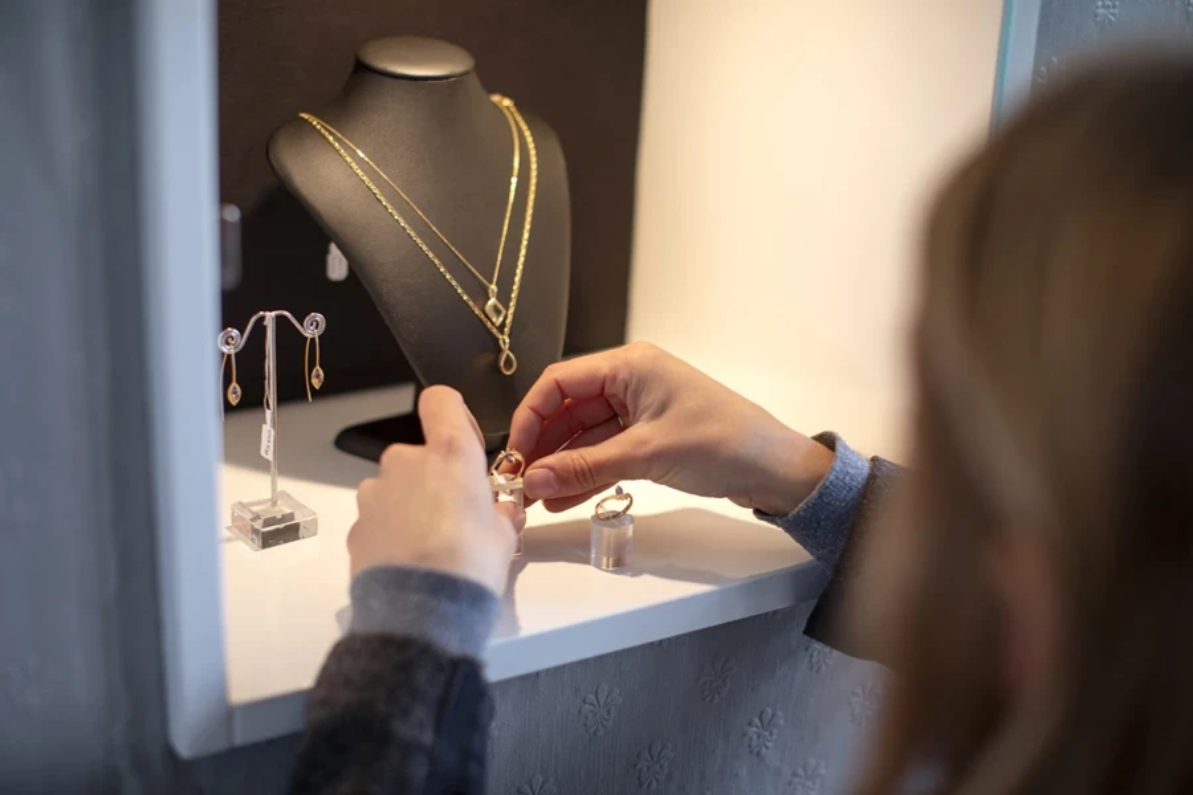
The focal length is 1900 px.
Which is bigger in real life, the acrylic block at 272,521 or the metal earring holder at 280,504?
Answer: the metal earring holder
Camera-to-black velvet necklace bust range?
Answer: about 123.1 centimetres
hey which is further back, the ribbed cuff at 424,608 or the metal earring holder at 280,504
Answer: the metal earring holder
